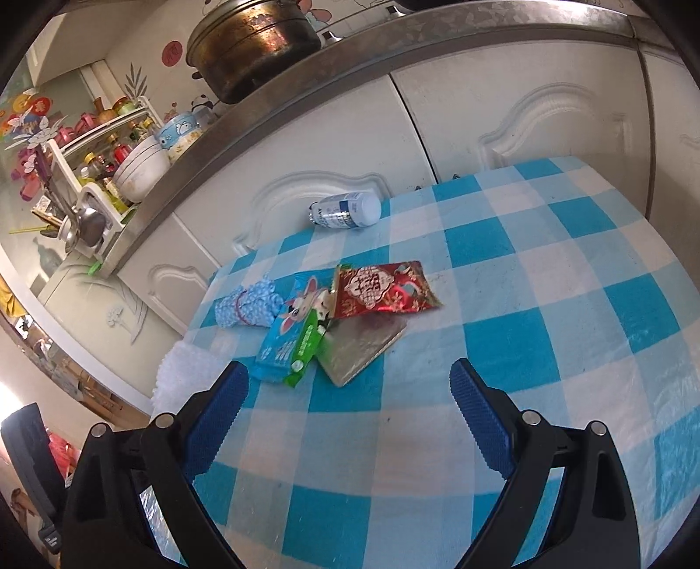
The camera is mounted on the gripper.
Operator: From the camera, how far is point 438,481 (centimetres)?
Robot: It's 11.2 centimeters away.
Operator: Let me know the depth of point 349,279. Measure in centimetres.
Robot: Roughly 21.1 centimeters.
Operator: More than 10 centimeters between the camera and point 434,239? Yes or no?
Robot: yes
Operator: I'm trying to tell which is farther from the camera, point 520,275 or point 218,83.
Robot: Looks like point 218,83.
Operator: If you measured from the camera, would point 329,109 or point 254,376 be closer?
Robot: Point 254,376 is closest.
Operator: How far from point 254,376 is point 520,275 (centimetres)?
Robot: My estimate is 24.1 centimeters.
